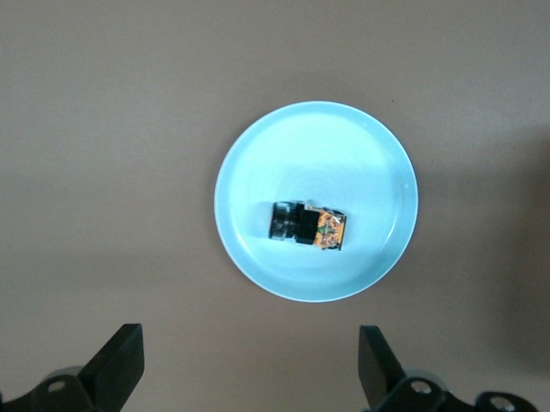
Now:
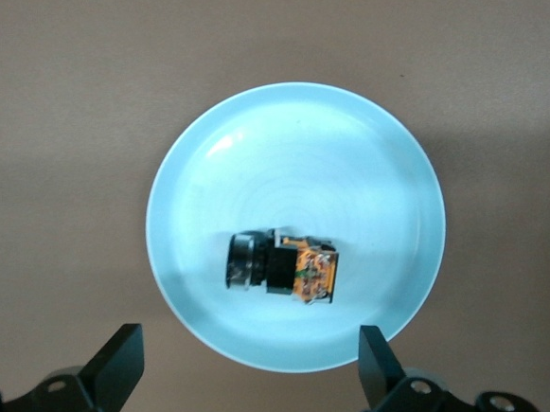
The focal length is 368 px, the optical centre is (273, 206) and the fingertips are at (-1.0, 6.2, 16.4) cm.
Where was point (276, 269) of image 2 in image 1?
[305, 225]
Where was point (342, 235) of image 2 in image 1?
[348, 208]
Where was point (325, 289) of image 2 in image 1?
[336, 241]
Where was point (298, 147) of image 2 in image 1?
[321, 145]
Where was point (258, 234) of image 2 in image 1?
[291, 203]
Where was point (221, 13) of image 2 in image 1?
[273, 51]
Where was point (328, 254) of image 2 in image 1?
[339, 216]
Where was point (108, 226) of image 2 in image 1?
[184, 195]
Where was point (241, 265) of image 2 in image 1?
[281, 222]
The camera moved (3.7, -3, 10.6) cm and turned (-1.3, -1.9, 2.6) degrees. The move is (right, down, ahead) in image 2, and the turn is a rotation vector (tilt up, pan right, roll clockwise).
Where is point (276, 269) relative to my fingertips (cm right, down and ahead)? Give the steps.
Same point in image 1: (305, 225)
Lens distortion: small
Without the rotation = (305, 225) rotated by (1.3, 1.9, -2.6) degrees = (318, 215)
Shift in y = 215 − 269 = -54 px
Pixels from centre = 215 − 206 = 9 px
Depth = (focal length × move down − pixels from centre × move ahead) / shift = (368 × (-3) − 9 × 10.6) / (-54) = (-1104 − 95.4) / (-54) = -1199.4 / (-54) = 22.2 cm
Right of the camera = (x − centre x) × depth / focal length = (276 − 273) × 22.2 / 368 = 0.2 cm
Down from the camera = (y − centre y) × depth / focal length = (269 − 206) × 22.2 / 368 = 3.8 cm
Offset = (right, down, depth) − fingertips = (0.2, 3.8, 22.2) − (-1.0, 6.2, 16.4) = (1.2, -2.4, 5.8) cm
Is that point where the fingertips would close? no
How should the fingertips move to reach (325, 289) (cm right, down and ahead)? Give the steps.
Same point in image 1: (336, 241)
Lens distortion: small
Without the rotation = (336, 241) rotated by (1.3, 1.9, -2.6) degrees = (350, 230)
Shift in y = 230 − 289 = -59 px
Pixels from centre = 230 − 206 = 24 px
Depth = (focal length × move down − pixels from centre × move ahead) / shift = (368 × (-3) − 24 × 10.6) / (-59) = (-1104 − 254.4) / (-59) = -1358.4 / (-59) = 23.0 cm
Right of the camera = (x − centre x) × depth / focal length = (325 − 273) × 23.0 / 368 = 3.2 cm
Down from the camera = (y − centre y) × depth / focal length = (289 − 206) × 23.0 / 368 = 5.2 cm
Offset = (right, down, depth) − fingertips = (3.2, 5.2, 23.0) − (-1.0, 6.2, 16.4) = (4.2, -1.0, 6.6) cm
Is that point where the fingertips would close? no
